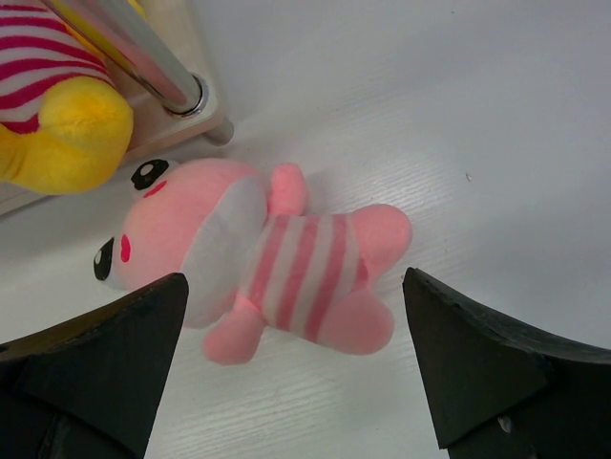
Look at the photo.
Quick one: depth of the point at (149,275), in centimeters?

about 21.2 cm

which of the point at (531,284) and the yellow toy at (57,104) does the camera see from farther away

the point at (531,284)

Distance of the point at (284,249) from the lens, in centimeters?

about 21.9 cm

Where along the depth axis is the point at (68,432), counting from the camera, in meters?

about 0.076 m

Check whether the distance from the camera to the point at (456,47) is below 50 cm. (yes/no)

yes

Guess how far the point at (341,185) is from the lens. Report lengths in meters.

about 0.288 m

